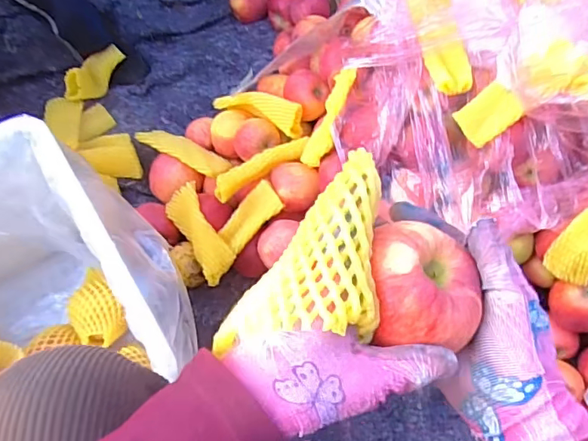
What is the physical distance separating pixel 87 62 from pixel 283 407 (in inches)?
32.94

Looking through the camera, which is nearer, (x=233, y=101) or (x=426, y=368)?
(x=426, y=368)

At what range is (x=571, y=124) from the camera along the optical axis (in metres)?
0.614

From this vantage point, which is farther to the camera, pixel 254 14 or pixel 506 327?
pixel 254 14

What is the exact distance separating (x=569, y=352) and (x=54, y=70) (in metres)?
0.973

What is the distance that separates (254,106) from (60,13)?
35.5 centimetres

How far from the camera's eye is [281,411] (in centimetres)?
24.4

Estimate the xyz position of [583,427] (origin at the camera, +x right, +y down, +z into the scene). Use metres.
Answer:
(0.149, 0.107, 0.261)

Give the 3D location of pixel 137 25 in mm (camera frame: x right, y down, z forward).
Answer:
(-307, -384, 998)

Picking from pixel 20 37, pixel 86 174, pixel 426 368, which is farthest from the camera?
pixel 20 37

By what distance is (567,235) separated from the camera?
0.635m

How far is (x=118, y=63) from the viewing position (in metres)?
0.900

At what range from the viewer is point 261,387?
0.247 m

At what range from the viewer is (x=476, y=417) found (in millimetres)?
290

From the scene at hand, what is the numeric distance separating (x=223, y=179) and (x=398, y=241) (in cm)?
46.3

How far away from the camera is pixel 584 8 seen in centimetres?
54.0

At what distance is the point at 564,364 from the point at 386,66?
466mm

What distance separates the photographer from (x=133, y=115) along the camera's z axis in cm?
88.1

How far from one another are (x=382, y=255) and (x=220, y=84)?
744mm

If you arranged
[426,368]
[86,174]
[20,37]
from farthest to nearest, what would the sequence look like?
[20,37] > [86,174] > [426,368]

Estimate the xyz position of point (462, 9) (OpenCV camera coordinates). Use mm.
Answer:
(203, -254, 611)

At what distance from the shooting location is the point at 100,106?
88.1 centimetres

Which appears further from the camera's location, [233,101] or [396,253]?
[233,101]
